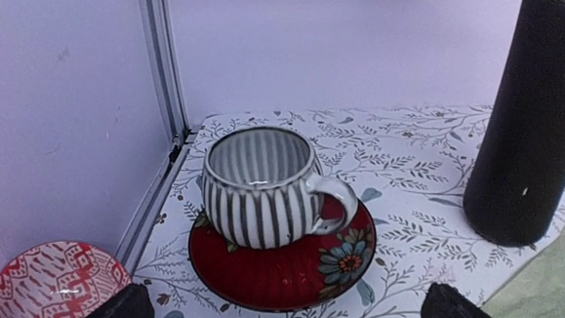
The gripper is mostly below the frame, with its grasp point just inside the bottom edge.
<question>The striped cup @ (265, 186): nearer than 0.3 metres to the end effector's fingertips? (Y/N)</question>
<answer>Y.</answer>
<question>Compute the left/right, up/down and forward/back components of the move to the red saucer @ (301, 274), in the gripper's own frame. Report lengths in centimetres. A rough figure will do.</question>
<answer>The TCP reaches the red saucer @ (301, 274) after a tool-frame translation of 1 centimetre right, 11 centimetres down and 11 centimetres forward.</answer>
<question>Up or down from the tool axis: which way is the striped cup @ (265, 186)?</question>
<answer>In the end effector's frame, pointing straight at the striped cup @ (265, 186) requires the gripper to move down.</answer>
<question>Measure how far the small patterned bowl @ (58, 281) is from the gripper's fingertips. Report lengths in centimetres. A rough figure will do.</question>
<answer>I'd put it at 23 centimetres.</answer>
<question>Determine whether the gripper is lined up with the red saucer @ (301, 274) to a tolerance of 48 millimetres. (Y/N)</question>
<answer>N.</answer>
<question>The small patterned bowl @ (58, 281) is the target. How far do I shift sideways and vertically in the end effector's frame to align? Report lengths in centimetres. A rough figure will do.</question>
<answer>Move the gripper 18 centimetres left and 11 centimetres down.</answer>
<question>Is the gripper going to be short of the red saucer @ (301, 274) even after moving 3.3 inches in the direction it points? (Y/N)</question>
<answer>Y.</answer>
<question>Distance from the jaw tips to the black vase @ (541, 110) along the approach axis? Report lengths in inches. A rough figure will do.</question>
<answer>Roughly 5 inches.</answer>
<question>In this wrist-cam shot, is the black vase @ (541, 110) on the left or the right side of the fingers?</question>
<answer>Right.</answer>
